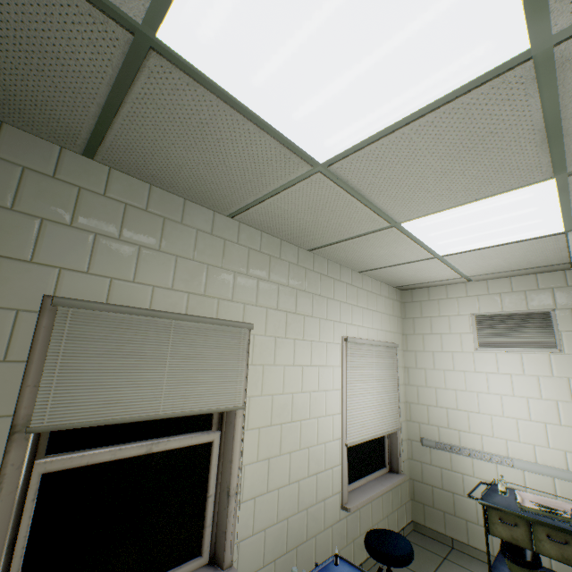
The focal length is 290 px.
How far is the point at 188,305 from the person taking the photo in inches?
81.3

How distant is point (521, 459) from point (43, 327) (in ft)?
15.1

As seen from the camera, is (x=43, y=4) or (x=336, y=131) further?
(x=336, y=131)

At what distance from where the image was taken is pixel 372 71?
3.67ft

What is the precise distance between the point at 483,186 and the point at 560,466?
324 centimetres

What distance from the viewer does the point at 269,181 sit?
6.14ft

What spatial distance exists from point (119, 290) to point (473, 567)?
4610 millimetres

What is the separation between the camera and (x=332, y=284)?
3338 millimetres

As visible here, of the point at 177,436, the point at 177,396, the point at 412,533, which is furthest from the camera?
the point at 412,533

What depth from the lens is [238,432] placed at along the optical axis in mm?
2184

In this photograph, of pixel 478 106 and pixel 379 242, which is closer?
pixel 478 106

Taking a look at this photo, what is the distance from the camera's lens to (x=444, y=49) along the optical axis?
103cm

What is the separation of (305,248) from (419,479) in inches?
140

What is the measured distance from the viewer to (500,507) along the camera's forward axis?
2699mm

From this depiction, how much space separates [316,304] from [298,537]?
6.85 ft

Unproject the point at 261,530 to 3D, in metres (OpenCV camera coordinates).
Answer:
(-0.19, 1.91, 2.23)

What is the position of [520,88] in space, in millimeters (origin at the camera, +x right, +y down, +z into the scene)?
(952, -803, 1160)

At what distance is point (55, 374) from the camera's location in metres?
1.47

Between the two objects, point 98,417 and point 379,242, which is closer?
point 98,417

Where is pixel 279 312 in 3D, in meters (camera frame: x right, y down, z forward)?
(-0.06, 0.25, 2.69)

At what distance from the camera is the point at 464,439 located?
3.65 metres

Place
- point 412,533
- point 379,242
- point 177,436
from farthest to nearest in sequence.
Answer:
point 412,533, point 379,242, point 177,436

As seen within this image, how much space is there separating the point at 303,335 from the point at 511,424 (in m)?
2.75
